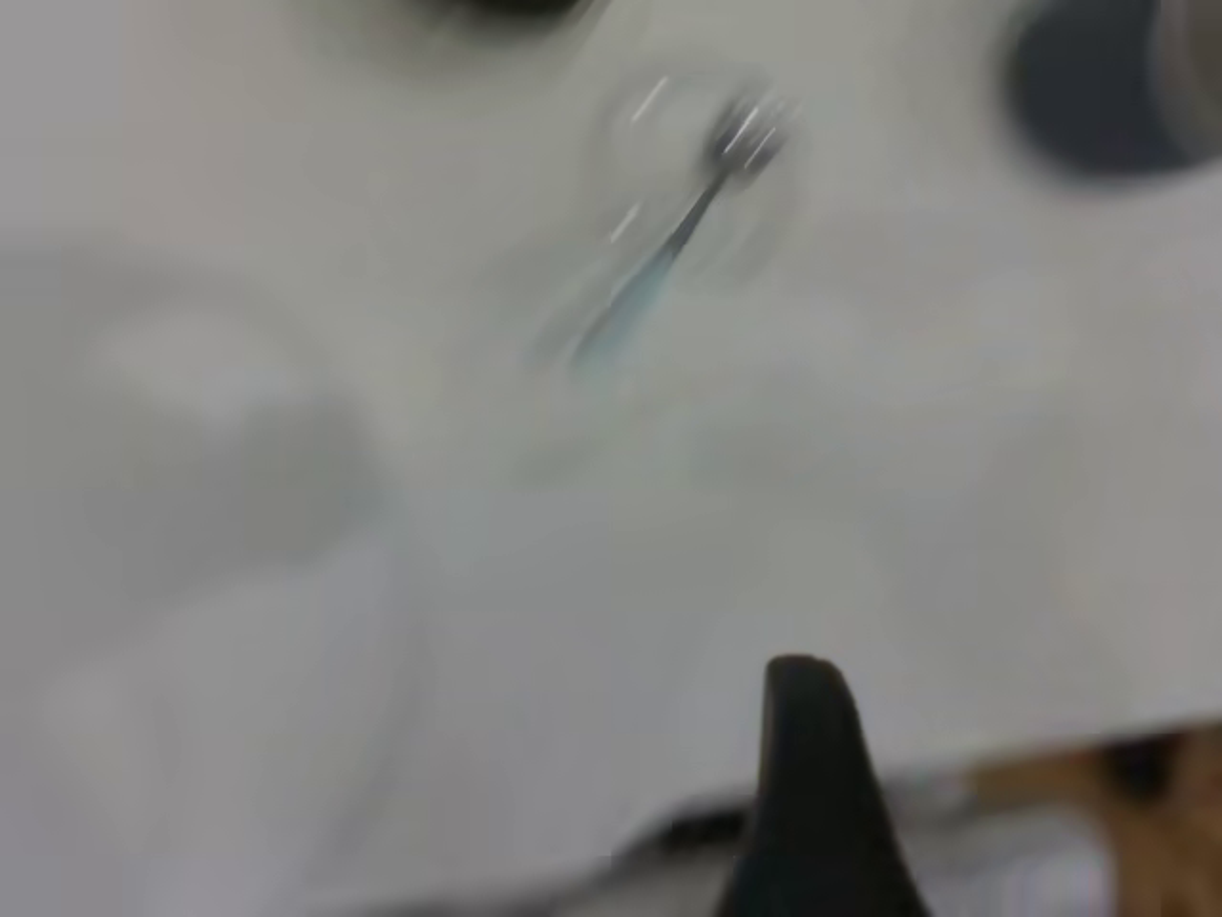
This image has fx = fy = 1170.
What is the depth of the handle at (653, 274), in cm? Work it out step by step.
Actual size ≈ 9.9 cm
Edges: (583, 364), (729, 177)
Size in the image = sqrt((729 - 583)^2 + (364 - 177)^2) = 237 px
Depth = focal length * actual size / size in the image = 1170 * 9.9 / 237 = 48.9 cm
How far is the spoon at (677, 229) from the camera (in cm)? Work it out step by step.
Actual size ≈ 13.9 cm
Edges: (577, 364), (774, 101)
Size in the image = sqrt((774 - 577)^2 + (364 - 101)^2) = 329 px
Depth = focal length * actual size / size in the image = 1170 * 13.9 / 329 = 49.4 cm
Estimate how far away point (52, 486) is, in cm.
39.2
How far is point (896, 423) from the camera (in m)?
0.52
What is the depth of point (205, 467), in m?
0.41
